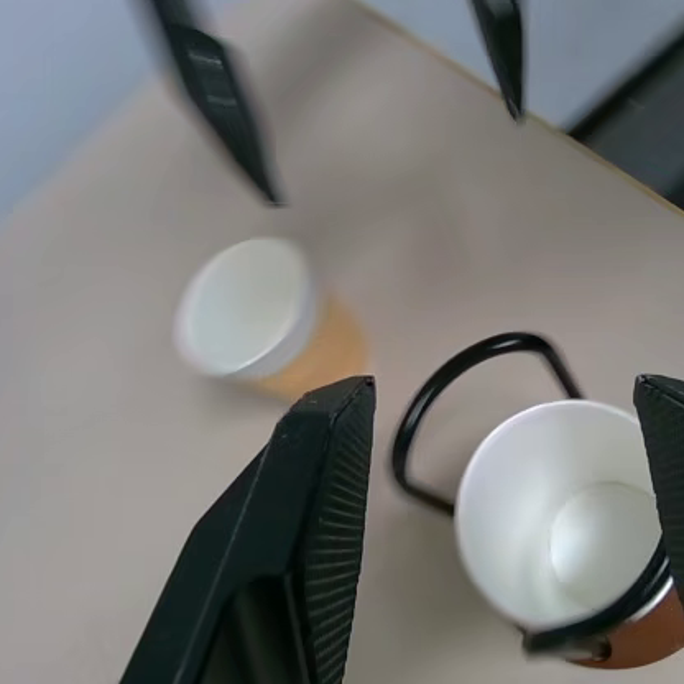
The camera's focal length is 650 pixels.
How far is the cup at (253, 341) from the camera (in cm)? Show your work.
Real size ≈ 6.6 cm
Edges: (210, 376), (321, 288)
Apparent size = √((321 − 210)² + (376 − 288)²) = 142 px
Distance from the camera = focal length × real size / apparent size = 650 × 6.6 / 142 = 30.2 cm
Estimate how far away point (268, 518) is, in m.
0.065
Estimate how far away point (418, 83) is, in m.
0.433
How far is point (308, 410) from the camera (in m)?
0.080
